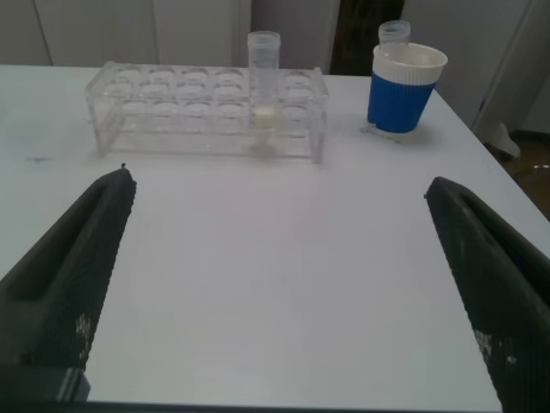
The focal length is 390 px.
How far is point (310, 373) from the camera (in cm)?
23.7
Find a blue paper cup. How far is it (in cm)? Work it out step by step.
Position in the image: (408, 63)
Endpoints: (402, 134), (411, 43)
Size in pixels = sqrt((411 - 402)**2 + (134 - 43)**2) = 91 px
Actual size ~ 10.0 cm
Depth = focal length * actual size / size in pixels = 390 * 10.0 / 91 = 42.9 cm
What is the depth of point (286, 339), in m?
0.26
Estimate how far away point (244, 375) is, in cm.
23.6
